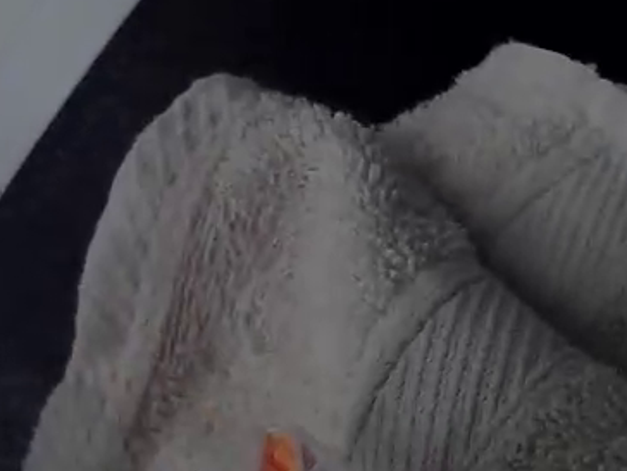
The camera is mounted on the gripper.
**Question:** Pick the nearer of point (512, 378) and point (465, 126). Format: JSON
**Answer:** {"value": "point (512, 378)"}

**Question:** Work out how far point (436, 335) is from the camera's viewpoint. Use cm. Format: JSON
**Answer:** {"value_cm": 14.8}

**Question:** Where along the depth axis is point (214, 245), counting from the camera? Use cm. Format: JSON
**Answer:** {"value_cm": 17.1}

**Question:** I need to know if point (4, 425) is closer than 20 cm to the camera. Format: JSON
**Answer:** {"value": false}

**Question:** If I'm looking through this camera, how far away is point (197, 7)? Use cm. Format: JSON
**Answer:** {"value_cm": 35.4}

